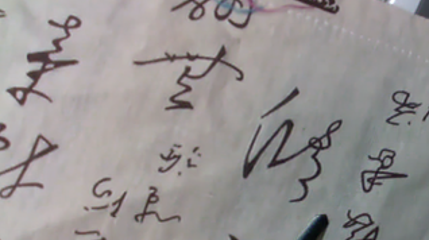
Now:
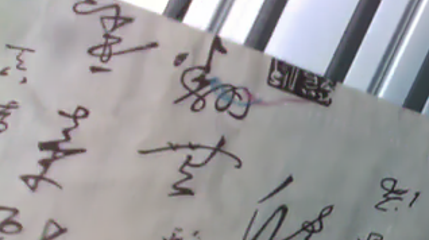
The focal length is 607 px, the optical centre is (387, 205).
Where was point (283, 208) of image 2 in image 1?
[289, 123]
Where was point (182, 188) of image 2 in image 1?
[180, 101]
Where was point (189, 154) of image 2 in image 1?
[188, 65]
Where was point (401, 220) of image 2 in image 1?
[414, 135]
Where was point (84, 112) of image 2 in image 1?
[76, 21]
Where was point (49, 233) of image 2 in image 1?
[38, 150]
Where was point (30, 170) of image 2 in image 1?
[18, 82]
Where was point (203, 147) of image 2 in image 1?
[202, 58]
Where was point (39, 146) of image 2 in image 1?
[28, 57]
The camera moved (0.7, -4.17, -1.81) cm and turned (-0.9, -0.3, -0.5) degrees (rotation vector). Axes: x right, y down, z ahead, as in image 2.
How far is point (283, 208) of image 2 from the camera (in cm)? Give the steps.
In image 1: (289, 123)
Lens distortion: small
Corrected for the turn = (289, 123) rotated by (0.9, 0.3, 0.5) degrees = (293, 113)
Shift in y = 113 - 208 = -95 px
Pixels from centre = 113 - 205 = -92 px
Depth = (focal length · move down - pixels from centre · move ahead) / shift = (607 · (-4.17) - (-92) · (-1.81)) / (-95) = (-2531.19 - 166.52) / (-95) = -2697.71 / (-95) = 28.4 cm
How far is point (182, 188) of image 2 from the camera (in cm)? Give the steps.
In image 1: (180, 101)
Lens distortion: small
Corrected for the turn = (180, 101) rotated by (0.9, 0.3, 0.5) degrees = (184, 90)
Shift in y = 90 - 188 = -98 px
Pixels from centre = 90 - 205 = -115 px
Depth = (focal length · move down - pixels from centre · move ahead) / shift = (607 · (-4.17) - (-115) · (-1.81)) / (-98) = (-2531.19 - 208.15) / (-98) = -2739.34 / (-98) = 28.0 cm
